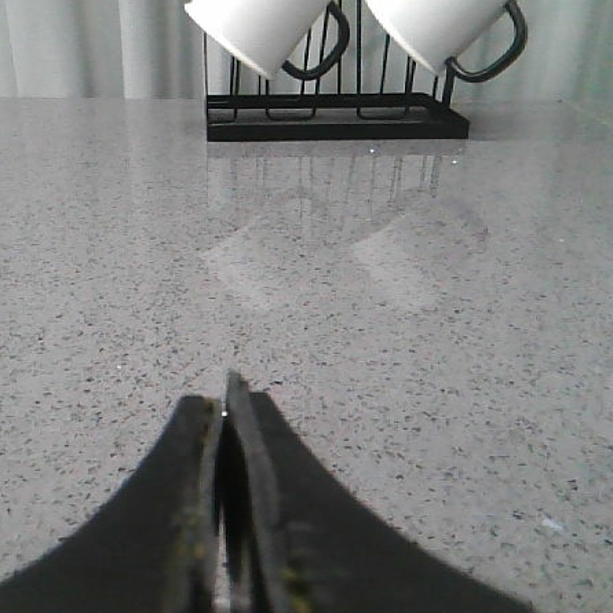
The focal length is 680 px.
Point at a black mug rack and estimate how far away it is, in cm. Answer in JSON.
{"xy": [334, 112], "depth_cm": 67.1}
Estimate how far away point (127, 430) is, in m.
0.235
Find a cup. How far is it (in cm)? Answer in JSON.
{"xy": [434, 19], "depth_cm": 51.1}
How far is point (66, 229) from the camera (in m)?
0.403
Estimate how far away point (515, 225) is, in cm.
40.8
